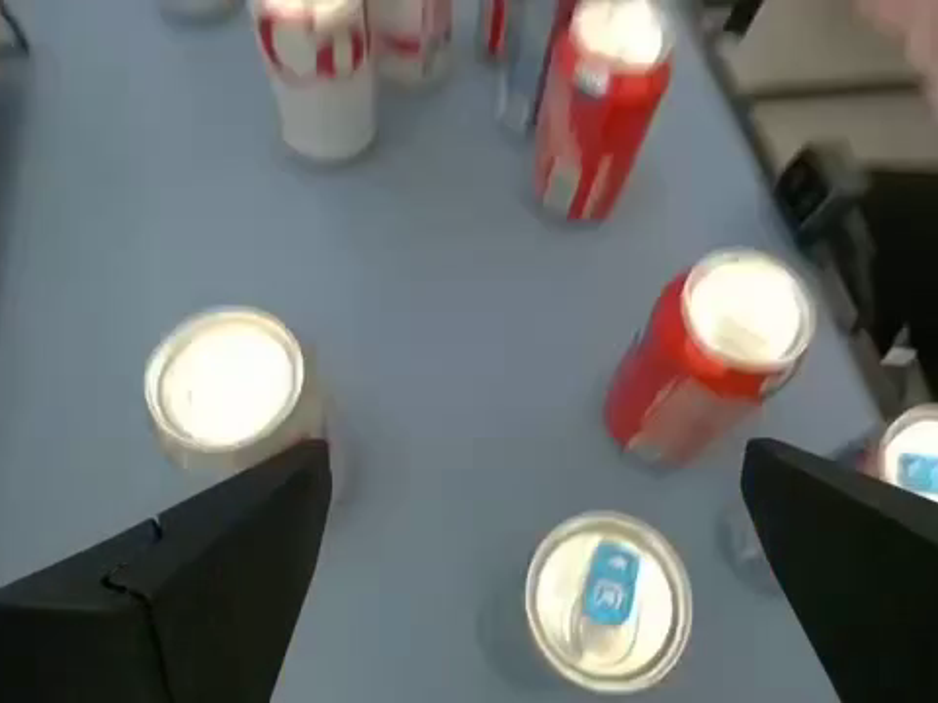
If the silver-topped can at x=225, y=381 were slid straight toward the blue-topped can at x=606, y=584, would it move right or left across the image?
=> Right.
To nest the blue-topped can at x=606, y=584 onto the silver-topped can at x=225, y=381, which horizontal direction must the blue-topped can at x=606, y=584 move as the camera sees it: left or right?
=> Left.
